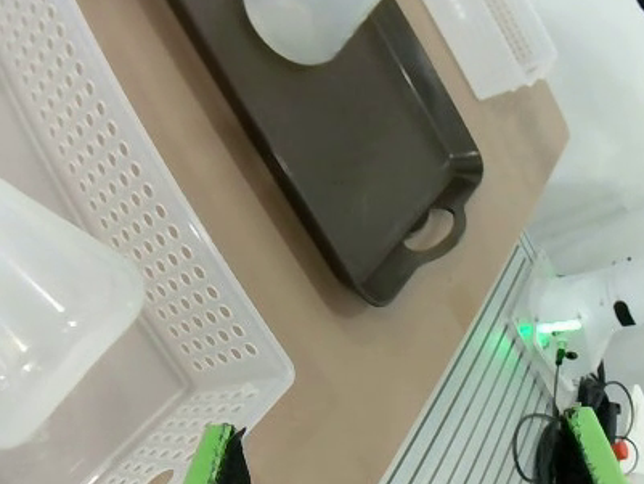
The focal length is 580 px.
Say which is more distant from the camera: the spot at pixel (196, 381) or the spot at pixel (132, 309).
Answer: The spot at pixel (196, 381) lies farther out.
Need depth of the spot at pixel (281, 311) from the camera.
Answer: Looks like 0.398 m.
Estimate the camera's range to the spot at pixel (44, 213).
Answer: Estimated at 0.227 m.
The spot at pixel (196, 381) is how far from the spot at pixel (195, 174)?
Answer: Around 0.136 m, point to point.
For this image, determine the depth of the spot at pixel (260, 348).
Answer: About 0.286 m from the camera.
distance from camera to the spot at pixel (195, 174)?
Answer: The spot at pixel (195, 174) sits about 0.379 m away.
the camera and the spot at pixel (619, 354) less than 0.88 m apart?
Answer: Nope.
